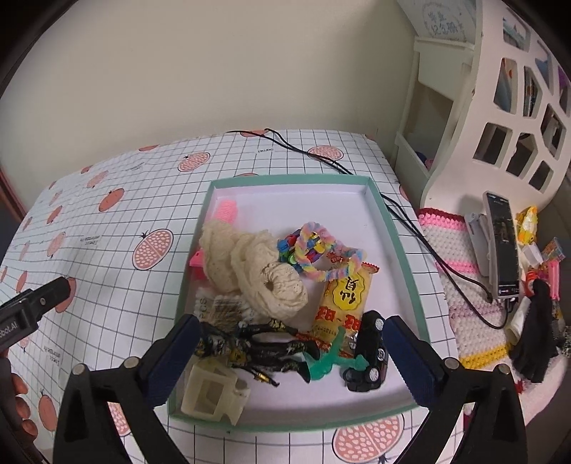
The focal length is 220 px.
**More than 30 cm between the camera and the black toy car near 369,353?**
No.

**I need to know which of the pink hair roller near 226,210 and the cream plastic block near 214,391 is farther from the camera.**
I think the pink hair roller.

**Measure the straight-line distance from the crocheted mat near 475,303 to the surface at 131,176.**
Roughly 65.2 cm in a straight line.

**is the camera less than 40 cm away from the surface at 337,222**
Yes.

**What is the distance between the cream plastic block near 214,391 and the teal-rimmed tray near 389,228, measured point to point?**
About 24.2 cm, straight-line.

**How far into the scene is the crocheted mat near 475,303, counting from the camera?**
I'd estimate 20.8 cm.

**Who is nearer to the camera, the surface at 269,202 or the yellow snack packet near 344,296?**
The yellow snack packet near 344,296 is closer to the camera.

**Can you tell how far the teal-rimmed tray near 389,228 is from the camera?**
Estimated at 24.0 cm.

